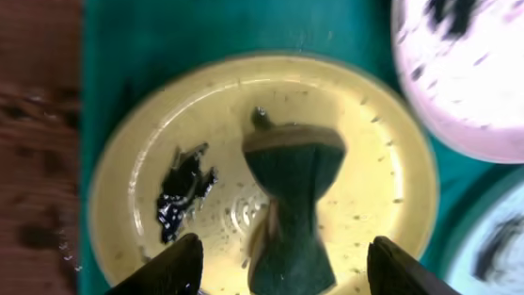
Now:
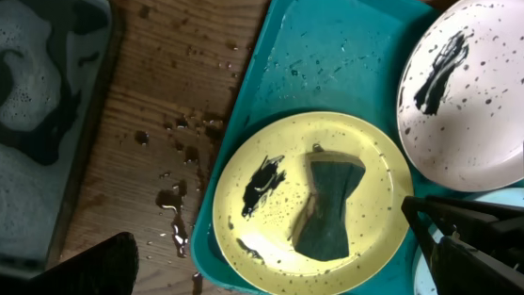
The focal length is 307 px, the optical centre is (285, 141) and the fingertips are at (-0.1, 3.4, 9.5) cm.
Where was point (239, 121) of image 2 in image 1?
[106, 92]
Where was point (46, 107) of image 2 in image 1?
out of view
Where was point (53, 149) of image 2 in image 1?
out of view
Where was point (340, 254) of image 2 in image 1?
[321, 286]
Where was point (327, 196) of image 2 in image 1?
[284, 206]
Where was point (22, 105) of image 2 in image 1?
out of view
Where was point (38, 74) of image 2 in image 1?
out of view
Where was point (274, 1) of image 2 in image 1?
out of view
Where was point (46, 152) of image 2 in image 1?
out of view
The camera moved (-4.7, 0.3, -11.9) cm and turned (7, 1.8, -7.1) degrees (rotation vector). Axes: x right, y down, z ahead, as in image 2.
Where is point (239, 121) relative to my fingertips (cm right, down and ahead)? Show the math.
Match in image 1: (106, 92)
Lens distortion: small
Without the rotation = (106, 92) rotated by (-7, -1.8, 7.1) degrees = (101, 107)
Parallax in x = 101 - 239 = -138 px
Pixels from centre = 101 - 285 = -184 px
Depth = (focal length · move right - pixels from centre · move ahead) / parallax = (307 · (-4.7) - (-184) · (-11.9)) / (-138) = (-1442.9 - 2189.6) / (-138) = -3632.5 / (-138) = 26.3 cm
Right of the camera = (x - centre x) · depth / focal length = (239 - 285) · 26.3 / 307 = -3.9 cm
Down from the camera = (y - centre y) · depth / focal length = (121 - 141) · 26.3 / 307 = -1.7 cm
Offset = (right, down, depth) - fingertips = (-3.9, -1.7, 26.3) - (-0.1, 3.4, 9.5) = (-3.8, -5.1, 16.8) cm
Between the fingers? no
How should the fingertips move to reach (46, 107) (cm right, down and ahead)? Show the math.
Match in image 1: out of view, so can't triangulate
Depth ≈ 24.3 cm
Right of the camera ≈ -19.2 cm
Down from the camera ≈ -2.7 cm
Offset = (right, down, depth) - fingertips = (-19.2, -2.7, 24.3) - (-0.1, 3.4, 9.5) = (-19.1, -6.1, 14.8) cm
Between the fingers? no
